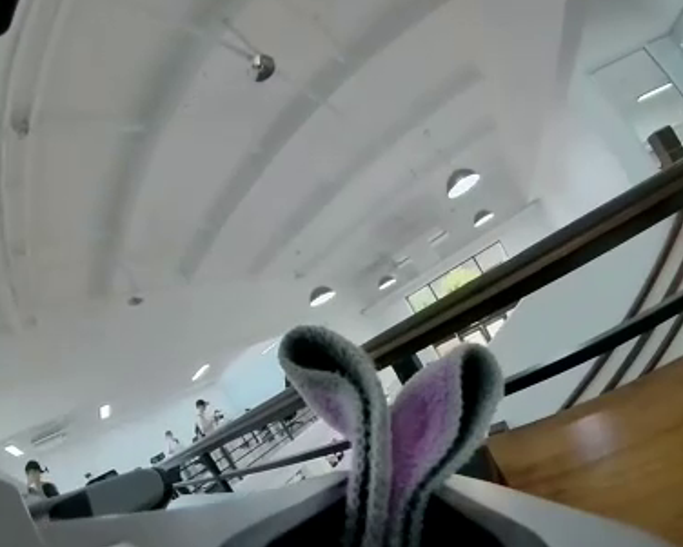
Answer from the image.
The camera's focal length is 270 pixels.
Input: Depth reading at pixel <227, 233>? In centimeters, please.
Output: 502 cm
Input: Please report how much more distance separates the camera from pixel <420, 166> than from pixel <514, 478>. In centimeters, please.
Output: 471 cm
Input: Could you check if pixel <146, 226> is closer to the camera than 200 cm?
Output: nope
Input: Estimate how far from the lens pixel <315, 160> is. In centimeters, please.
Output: 447 cm
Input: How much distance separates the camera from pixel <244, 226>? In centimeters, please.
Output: 508 cm
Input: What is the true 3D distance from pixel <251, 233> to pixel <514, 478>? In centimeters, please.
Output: 547 cm
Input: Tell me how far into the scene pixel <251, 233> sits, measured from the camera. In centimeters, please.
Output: 530 cm
